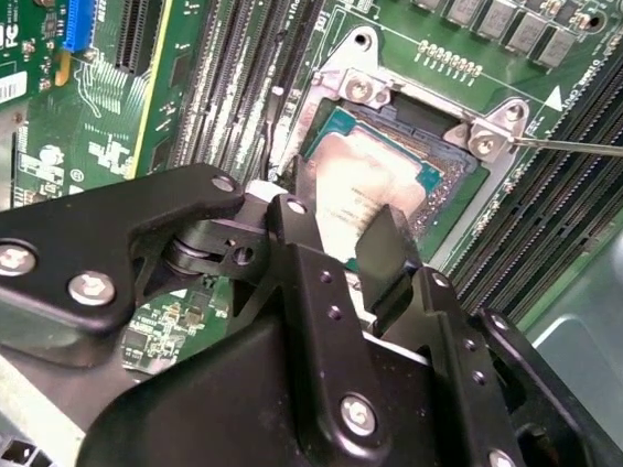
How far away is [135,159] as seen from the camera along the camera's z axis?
0.131 m

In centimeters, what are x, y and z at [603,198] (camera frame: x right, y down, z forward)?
(10.6, -1.3, 15.8)

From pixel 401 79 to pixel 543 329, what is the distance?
0.124 meters

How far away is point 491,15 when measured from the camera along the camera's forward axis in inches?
4.98

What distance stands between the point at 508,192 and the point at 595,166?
1.16 inches

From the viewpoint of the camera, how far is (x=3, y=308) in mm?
60

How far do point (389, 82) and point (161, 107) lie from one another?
2.83 inches

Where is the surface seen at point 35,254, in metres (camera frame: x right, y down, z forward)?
(-0.043, 0.003, 0.067)

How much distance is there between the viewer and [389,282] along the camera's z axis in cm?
12.9

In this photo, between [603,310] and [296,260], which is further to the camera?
[603,310]

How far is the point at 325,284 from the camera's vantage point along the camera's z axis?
0.087 metres

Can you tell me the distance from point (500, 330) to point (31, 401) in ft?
0.347

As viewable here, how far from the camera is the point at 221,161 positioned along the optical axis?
161 millimetres

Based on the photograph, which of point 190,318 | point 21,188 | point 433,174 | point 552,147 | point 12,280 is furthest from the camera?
point 190,318

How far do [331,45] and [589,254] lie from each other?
12.7cm

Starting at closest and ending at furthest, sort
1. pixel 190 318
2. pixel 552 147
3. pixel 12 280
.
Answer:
1. pixel 12 280
2. pixel 552 147
3. pixel 190 318

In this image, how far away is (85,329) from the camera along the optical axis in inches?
2.46

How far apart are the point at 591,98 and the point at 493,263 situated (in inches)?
2.72

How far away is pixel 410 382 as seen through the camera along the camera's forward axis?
0.282ft

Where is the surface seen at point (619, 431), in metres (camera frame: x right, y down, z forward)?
(0.100, 0.065, 0.141)

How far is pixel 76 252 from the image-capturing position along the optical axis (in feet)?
0.234

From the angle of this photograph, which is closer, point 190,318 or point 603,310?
point 603,310

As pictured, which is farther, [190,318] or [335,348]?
[190,318]
